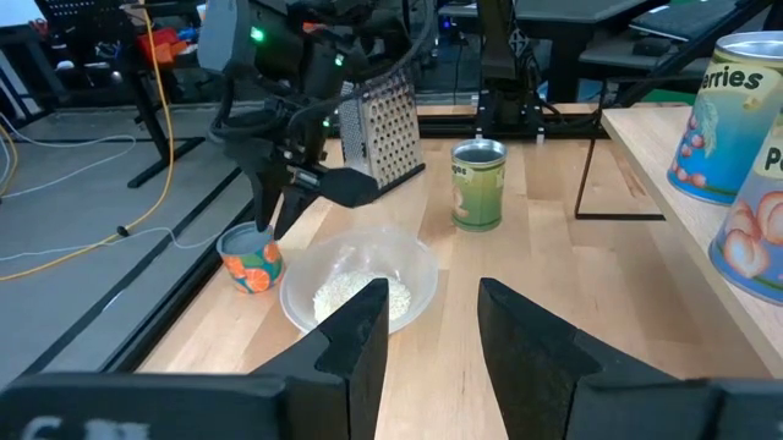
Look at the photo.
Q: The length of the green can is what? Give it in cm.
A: ~11.4 cm
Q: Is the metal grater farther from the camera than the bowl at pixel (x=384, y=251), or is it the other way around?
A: the metal grater
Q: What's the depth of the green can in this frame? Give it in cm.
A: ~49.1 cm
